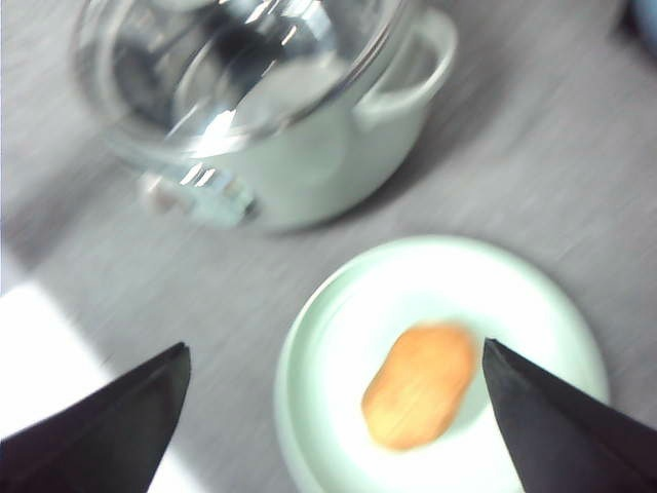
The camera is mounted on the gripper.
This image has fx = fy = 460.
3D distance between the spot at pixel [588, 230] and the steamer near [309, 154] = 205 millimeters
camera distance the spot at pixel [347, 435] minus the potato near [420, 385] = 54 millimeters
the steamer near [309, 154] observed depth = 288 millimeters
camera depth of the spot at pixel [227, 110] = 420 millimeters
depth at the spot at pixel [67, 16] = 592 millimeters
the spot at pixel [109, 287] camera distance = 420 millimeters
